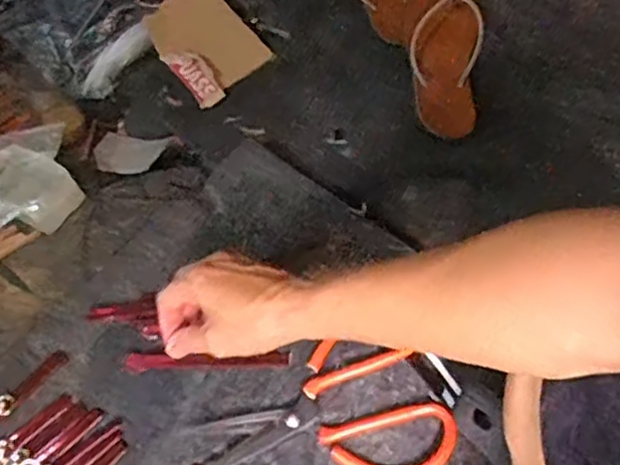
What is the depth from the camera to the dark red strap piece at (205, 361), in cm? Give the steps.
Edges: (122, 362), (289, 362)
True size across the view ≈ 15.0 cm
Size in the image = 289 − 122 = 167 px
Focal length ≈ 660 px
Depth = focal length × true size ÷ size in the image = 660 × 15.0 ÷ 167 = 59.3 cm
